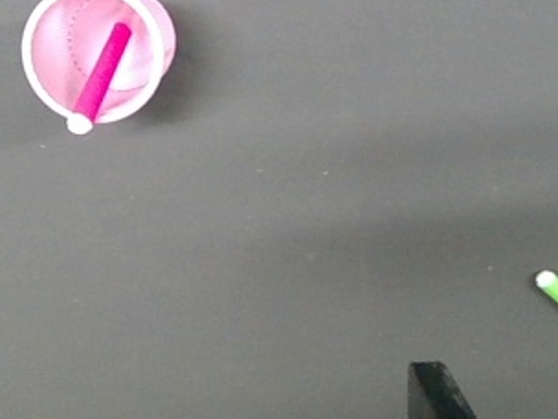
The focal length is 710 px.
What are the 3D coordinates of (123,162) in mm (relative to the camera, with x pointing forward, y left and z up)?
(562, 124, 38)

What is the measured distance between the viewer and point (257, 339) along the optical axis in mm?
614

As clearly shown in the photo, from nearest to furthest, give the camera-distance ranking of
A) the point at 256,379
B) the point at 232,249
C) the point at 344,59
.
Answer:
the point at 344,59, the point at 232,249, the point at 256,379

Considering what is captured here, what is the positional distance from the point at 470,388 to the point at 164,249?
289 millimetres

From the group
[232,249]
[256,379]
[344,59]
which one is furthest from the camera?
[256,379]

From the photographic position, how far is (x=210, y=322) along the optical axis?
608 mm

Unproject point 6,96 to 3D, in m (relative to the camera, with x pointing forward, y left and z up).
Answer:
(0.542, 0.213, 0.088)

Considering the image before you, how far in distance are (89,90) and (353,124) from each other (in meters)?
0.211

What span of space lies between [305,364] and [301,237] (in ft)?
0.377

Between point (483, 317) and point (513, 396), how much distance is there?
81 millimetres

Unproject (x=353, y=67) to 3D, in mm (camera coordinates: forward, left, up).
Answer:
(542, -57, 110)

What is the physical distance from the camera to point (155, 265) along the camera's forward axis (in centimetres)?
59.1

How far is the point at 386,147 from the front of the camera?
564 millimetres

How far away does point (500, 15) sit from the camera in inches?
21.03

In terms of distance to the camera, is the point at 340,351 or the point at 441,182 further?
the point at 340,351

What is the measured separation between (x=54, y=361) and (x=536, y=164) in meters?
0.433

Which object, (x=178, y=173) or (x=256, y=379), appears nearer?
(x=178, y=173)

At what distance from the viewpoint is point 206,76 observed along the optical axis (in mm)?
542

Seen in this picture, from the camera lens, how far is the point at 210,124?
554 millimetres

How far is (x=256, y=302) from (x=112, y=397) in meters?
0.154

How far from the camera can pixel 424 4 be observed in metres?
0.529

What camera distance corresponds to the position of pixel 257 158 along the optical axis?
0.564m

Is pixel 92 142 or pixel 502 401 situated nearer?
pixel 92 142
